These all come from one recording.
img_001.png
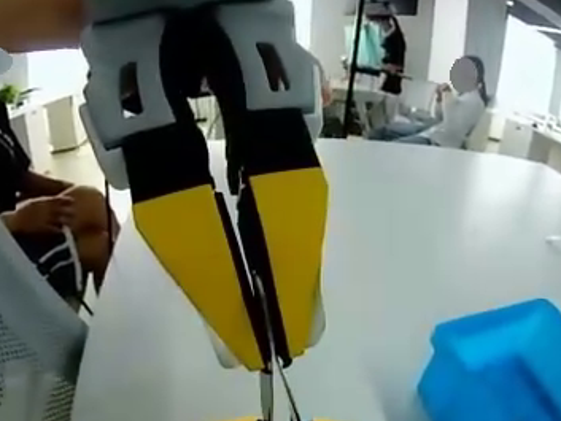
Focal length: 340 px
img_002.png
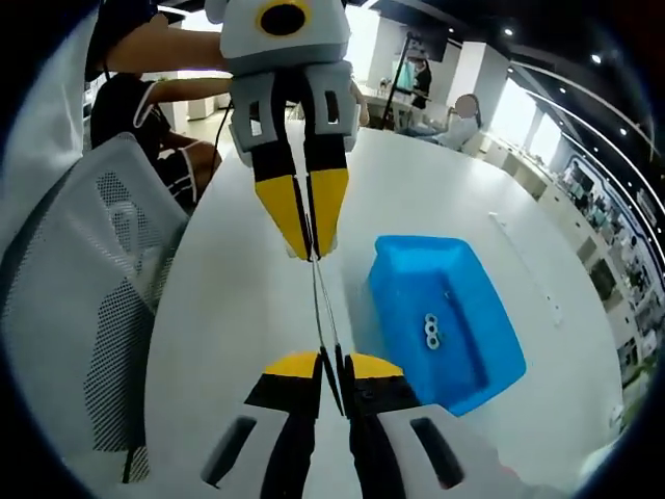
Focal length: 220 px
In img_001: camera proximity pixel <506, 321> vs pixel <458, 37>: pixel <506, 321>
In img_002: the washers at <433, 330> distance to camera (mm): 195
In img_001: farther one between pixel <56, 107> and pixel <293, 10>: pixel <56, 107>
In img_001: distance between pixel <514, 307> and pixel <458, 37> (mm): 4364
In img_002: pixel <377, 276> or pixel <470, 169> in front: pixel <377, 276>
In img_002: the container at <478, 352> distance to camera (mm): 180
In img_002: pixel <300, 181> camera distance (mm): 345
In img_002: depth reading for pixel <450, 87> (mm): 2887
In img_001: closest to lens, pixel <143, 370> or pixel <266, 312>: pixel <266, 312>
